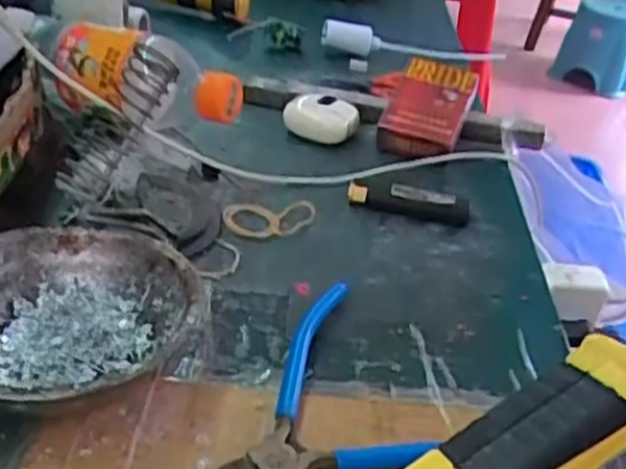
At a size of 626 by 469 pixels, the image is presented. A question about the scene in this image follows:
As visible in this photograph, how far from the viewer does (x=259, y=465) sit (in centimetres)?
32.8

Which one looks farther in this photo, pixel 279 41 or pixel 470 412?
pixel 279 41

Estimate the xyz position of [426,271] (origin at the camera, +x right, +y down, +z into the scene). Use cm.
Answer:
(6.9, 2.3, 47.6)

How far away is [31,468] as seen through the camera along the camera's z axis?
32.6 centimetres

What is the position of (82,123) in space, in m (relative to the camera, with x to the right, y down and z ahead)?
(-0.158, -0.076, 0.534)

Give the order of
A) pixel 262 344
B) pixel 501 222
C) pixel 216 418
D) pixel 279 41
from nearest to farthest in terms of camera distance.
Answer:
pixel 216 418 < pixel 262 344 < pixel 501 222 < pixel 279 41

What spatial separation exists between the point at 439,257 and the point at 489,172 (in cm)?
12.0

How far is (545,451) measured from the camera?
0.614 ft

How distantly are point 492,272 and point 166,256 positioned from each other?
200 millimetres

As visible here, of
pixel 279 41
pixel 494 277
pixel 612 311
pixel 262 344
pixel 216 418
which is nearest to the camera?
pixel 216 418

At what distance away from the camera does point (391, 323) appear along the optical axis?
16.82 inches

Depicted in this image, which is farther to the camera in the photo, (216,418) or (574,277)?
(574,277)

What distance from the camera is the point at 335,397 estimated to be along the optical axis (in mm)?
377

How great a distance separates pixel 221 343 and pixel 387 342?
0.289 feet

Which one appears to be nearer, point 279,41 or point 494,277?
point 494,277

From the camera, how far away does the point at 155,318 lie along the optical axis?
1.284 ft

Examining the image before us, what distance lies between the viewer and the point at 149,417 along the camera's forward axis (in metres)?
0.35

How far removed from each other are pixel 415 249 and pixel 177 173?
0.554 ft

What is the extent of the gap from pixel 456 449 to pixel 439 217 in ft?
1.07

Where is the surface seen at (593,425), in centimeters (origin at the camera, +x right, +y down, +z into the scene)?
(6.8, 4.7, 18.9)

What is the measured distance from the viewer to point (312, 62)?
0.72 metres

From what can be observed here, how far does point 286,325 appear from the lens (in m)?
0.42

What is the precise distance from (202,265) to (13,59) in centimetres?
17.3
